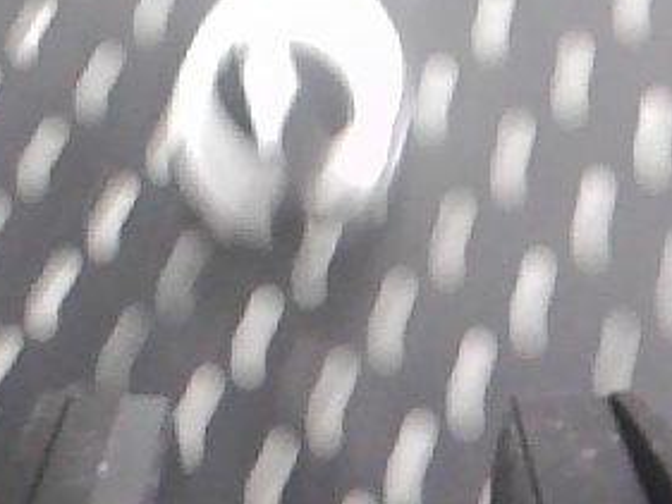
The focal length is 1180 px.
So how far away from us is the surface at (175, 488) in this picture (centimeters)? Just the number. 10.5
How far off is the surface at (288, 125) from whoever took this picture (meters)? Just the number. 0.185
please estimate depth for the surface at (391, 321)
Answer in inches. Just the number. 7.4
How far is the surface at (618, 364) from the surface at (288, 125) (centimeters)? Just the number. 6.3
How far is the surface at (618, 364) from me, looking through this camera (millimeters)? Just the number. 182
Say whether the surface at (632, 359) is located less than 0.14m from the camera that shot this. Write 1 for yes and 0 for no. 0
